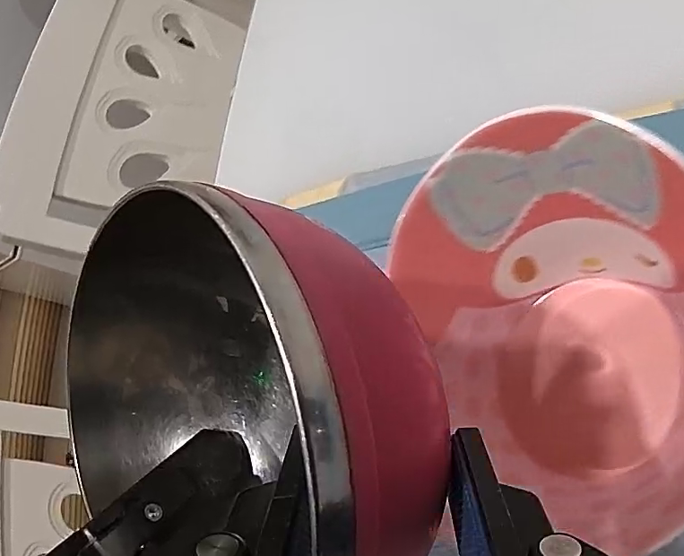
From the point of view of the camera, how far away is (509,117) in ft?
0.562

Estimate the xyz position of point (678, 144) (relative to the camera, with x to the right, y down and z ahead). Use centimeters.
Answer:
(13.7, -5.6, 19.2)

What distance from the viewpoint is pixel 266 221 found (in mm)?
97

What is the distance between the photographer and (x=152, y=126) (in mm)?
497

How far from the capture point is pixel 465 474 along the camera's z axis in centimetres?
9.8

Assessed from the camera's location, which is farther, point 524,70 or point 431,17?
point 431,17

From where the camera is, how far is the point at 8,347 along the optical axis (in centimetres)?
133.3

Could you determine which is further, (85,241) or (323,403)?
(85,241)

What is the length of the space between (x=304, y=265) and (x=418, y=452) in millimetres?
40

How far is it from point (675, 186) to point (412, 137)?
7.31 inches

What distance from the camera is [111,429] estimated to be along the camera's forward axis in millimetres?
170

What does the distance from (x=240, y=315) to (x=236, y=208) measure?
0.071m

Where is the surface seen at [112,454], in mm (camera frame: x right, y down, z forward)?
(-78, 59, 169)

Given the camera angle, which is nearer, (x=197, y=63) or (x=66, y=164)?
(x=66, y=164)

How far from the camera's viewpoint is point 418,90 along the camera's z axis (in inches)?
12.64

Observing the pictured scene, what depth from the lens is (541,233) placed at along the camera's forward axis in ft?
0.638

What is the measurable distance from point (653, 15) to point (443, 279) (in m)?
0.182

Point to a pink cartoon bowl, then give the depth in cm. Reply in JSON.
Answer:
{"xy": [587, 313], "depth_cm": 19.1}
